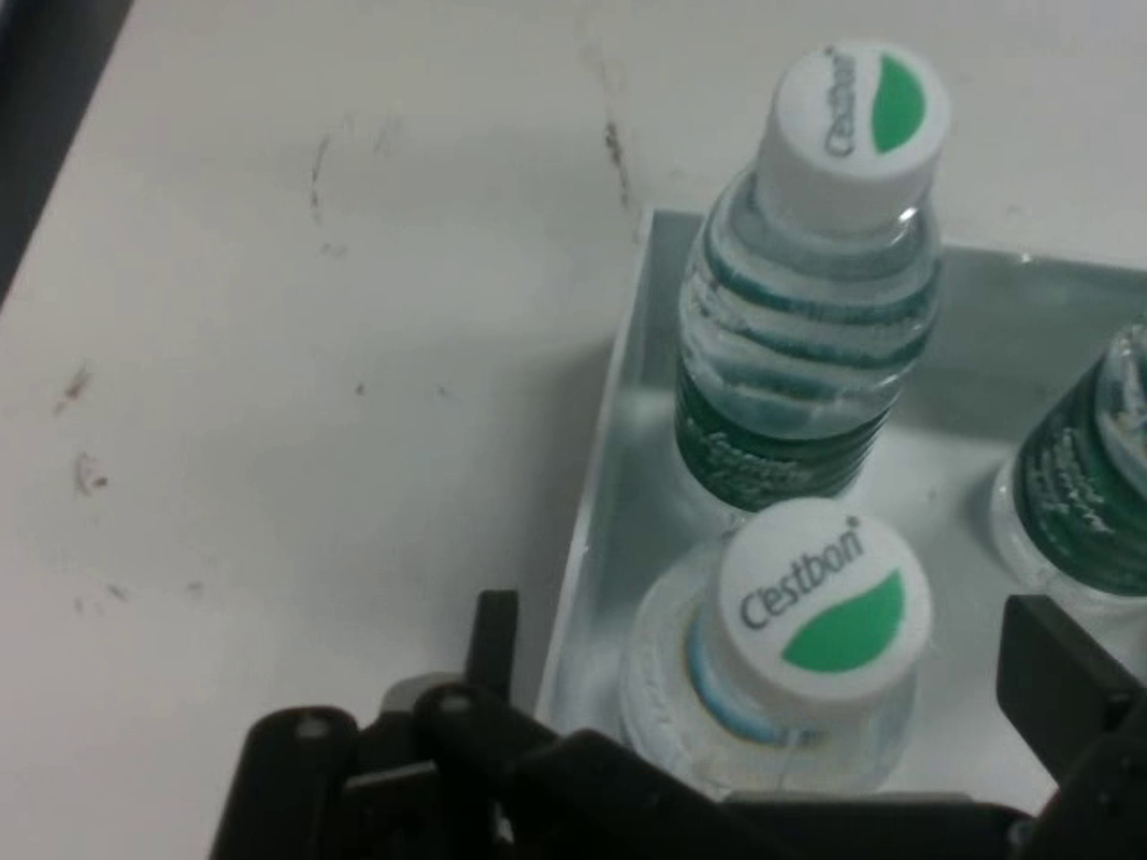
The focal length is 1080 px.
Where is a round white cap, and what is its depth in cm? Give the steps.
Pixel: (862, 111)
Edges: (829, 231), (879, 43)
Apparent size = √((879 − 829)² + (231 − 43)²) = 195 px
Real size ≈ 3.5 cm
Distance = focal length × real size / apparent size = 1080 × 3.5 / 195 = 19.4 cm
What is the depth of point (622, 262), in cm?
40.8
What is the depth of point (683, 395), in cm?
29.7
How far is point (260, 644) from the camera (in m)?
0.36
